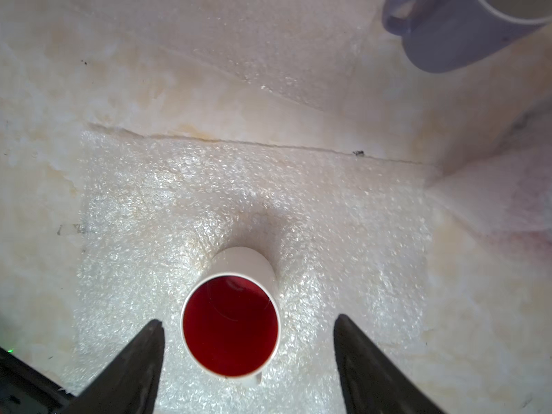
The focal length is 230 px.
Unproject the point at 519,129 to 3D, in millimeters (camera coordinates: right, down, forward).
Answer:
(248, -75, 268)

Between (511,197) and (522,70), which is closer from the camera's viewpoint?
(511,197)

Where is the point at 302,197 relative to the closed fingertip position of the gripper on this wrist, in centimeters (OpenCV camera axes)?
(3.8, -5.9, 16.6)

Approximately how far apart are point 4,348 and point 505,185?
0.55 m

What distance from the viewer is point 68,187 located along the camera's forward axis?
24.9 centimetres

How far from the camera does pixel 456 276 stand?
0.28 meters

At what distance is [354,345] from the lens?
83 millimetres

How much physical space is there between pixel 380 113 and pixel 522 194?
0.13 metres

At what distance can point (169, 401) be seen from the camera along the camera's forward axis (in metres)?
0.27

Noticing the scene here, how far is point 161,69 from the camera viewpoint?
24.5 cm

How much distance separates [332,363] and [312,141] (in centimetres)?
23.3

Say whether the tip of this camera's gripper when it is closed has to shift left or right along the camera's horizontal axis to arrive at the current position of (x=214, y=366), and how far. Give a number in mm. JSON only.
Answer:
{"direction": "left", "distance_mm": 41}

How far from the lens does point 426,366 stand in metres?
0.28

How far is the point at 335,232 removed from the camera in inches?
10.48

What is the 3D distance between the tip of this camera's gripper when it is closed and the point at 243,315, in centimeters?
18.3

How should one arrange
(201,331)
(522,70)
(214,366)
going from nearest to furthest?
(214,366), (201,331), (522,70)

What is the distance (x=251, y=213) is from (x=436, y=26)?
0.762ft

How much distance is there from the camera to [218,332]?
232 mm

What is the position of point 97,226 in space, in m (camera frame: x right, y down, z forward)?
(-0.213, 0.022, 0.254)

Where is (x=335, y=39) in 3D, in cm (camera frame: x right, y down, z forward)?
(6.1, -16.7, 25.2)

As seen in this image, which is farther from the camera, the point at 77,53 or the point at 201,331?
the point at 77,53

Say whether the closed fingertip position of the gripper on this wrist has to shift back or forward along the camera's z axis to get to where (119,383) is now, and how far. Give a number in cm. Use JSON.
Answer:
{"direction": "back", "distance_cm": 3.4}

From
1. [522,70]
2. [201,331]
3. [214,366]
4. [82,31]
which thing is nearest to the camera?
[214,366]

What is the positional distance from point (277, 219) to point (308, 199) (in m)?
0.04

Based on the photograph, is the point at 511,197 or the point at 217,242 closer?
the point at 511,197

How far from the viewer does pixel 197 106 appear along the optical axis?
24.9 cm

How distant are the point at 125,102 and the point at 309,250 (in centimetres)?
26.2
